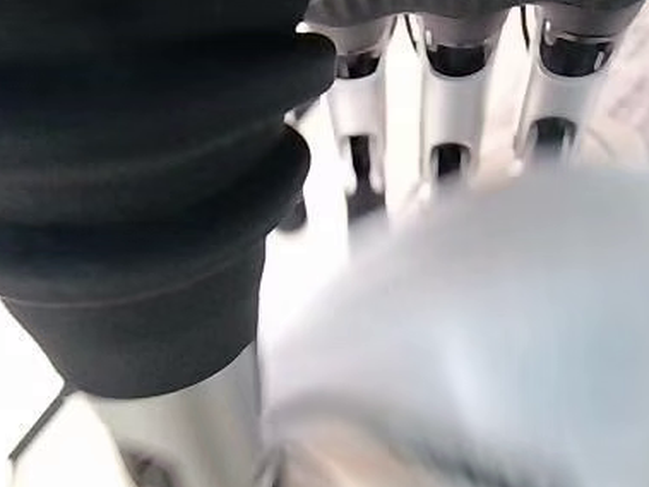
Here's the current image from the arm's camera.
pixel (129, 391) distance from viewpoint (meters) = 0.068
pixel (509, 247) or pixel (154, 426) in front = pixel (154, 426)
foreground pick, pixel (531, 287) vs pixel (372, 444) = pixel (372, 444)
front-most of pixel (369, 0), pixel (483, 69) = pixel (369, 0)
